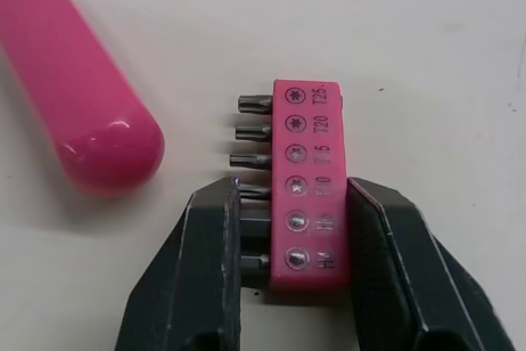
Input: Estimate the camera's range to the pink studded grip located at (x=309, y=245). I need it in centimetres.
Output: Roughly 8.7 cm.
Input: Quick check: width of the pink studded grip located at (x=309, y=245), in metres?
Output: Roughly 0.016 m.
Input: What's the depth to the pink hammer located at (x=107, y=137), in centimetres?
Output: About 8.8 cm from the camera.
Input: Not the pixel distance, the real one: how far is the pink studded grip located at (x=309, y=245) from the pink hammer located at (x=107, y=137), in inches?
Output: Roughly 1.8 in in a straight line.
